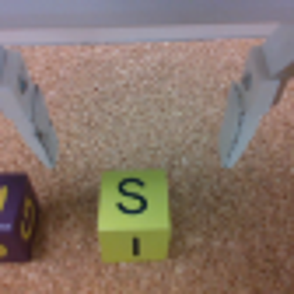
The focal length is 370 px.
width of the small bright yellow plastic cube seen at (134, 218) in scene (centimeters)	3
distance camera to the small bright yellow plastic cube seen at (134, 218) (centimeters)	17
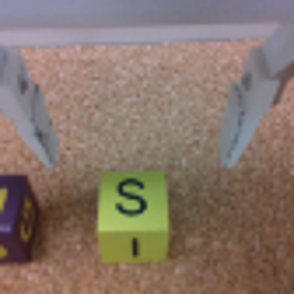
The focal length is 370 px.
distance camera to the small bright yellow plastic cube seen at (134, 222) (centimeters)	17
